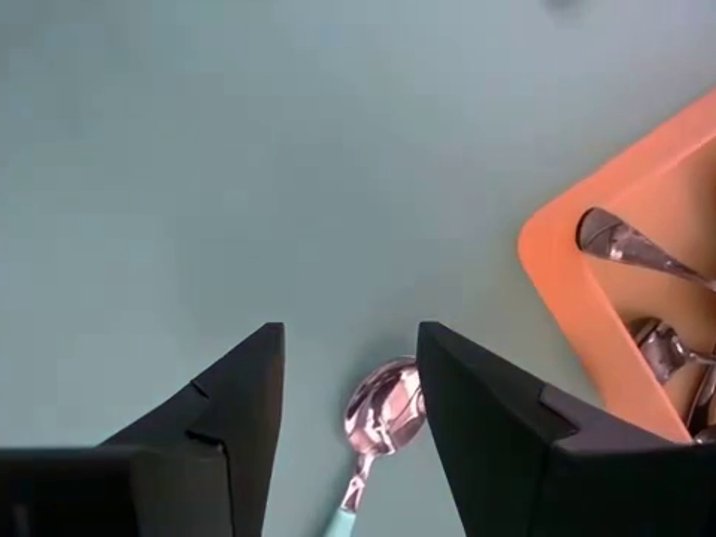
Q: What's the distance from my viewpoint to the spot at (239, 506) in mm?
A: About 65 mm.
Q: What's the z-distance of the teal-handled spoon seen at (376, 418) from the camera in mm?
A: About 233 mm.
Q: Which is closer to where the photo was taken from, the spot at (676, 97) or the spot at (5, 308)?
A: The spot at (5, 308).
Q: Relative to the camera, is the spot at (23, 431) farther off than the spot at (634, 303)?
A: No.
